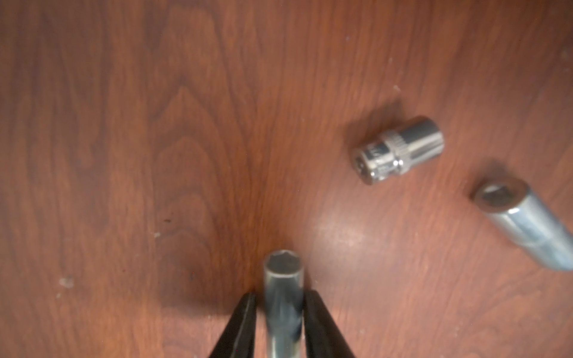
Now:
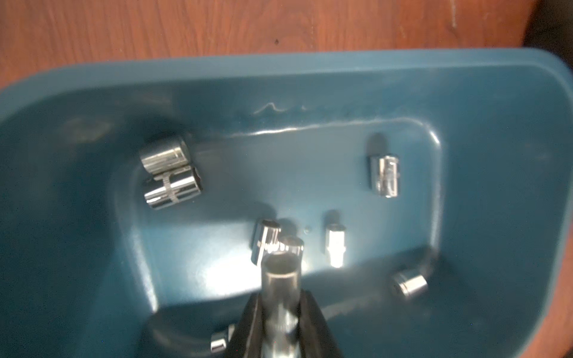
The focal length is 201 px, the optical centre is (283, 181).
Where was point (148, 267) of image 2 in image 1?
out of view
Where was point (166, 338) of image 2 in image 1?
out of view
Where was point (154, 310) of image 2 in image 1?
out of view
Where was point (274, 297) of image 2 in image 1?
moved
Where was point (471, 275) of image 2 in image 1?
out of view
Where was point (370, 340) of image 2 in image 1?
out of view
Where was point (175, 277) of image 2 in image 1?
out of view
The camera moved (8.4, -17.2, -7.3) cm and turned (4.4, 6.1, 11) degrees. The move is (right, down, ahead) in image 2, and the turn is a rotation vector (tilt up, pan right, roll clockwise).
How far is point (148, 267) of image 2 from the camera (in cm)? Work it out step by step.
Match in image 1: out of view, so can't triangulate
Depth ≈ 12.3 cm
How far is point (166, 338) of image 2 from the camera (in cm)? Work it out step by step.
Match in image 1: out of view, so can't triangulate
Depth ≈ 13.2 cm
